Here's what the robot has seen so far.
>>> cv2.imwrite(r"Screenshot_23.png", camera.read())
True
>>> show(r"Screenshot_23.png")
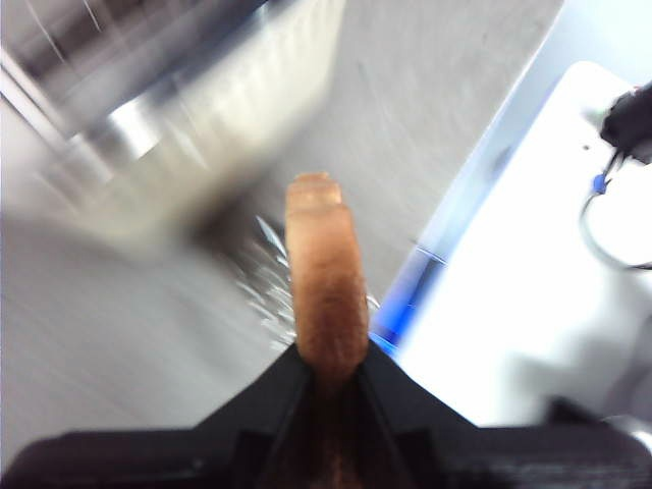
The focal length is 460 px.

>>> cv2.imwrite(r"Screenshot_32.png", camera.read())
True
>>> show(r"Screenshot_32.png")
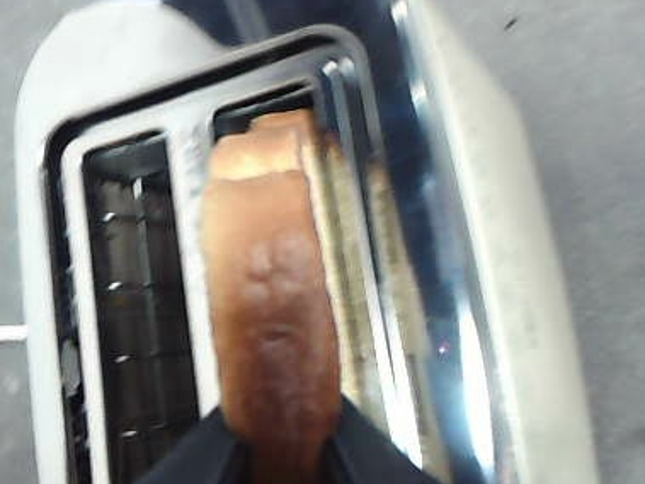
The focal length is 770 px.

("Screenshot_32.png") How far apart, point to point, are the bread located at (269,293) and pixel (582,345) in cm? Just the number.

28.8

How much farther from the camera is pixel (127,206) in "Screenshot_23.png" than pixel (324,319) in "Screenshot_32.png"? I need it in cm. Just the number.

15.5

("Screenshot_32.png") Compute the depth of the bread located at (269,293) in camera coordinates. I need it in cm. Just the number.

10.0

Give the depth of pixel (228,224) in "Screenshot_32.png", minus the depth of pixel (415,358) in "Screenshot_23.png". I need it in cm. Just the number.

-29.8

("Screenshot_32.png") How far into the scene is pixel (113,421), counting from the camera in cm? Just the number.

25.2

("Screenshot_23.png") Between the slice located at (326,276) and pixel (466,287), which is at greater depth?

pixel (466,287)

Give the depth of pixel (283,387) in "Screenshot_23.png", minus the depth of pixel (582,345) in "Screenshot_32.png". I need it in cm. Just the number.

-26.4

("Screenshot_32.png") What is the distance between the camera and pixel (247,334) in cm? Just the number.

10.0

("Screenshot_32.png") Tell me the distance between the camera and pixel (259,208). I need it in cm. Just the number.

10.4

